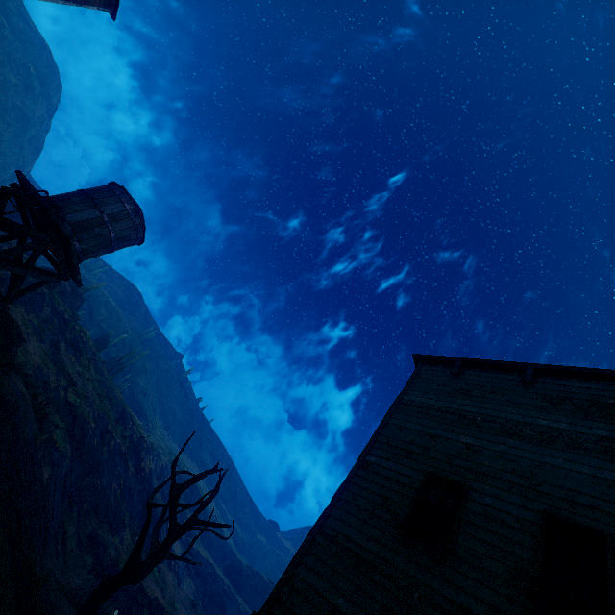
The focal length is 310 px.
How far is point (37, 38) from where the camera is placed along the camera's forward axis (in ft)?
209

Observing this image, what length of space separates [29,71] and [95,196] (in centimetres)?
7886

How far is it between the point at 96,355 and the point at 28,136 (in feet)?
225

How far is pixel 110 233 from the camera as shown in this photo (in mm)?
11719

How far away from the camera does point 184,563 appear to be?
1362 inches

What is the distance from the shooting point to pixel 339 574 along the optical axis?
215 inches

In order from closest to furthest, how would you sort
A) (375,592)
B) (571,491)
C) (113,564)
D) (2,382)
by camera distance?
1. (375,592)
2. (571,491)
3. (2,382)
4. (113,564)

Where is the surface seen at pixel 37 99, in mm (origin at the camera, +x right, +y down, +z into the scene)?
(-56045, -43258, 63938)

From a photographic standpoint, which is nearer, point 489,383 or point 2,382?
point 489,383

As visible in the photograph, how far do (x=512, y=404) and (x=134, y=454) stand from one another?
97.6 ft

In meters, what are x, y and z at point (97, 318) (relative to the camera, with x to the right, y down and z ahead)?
(-35.76, 1.88, 52.38)

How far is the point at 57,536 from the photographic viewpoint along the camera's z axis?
14.0 m

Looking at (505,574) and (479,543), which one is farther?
(479,543)

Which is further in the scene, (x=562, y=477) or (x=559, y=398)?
(x=559, y=398)

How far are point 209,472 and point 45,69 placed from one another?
95.0 metres

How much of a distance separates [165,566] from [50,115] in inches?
3852

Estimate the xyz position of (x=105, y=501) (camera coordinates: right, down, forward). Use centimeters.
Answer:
(-1287, 1232, 1956)

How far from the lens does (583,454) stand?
5902 mm

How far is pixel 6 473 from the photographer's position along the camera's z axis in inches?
348

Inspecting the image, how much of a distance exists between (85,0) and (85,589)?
25.2 meters

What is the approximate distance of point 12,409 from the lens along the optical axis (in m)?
10.2

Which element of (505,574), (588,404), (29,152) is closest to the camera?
(505,574)

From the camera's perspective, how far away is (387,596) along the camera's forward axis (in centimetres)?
495
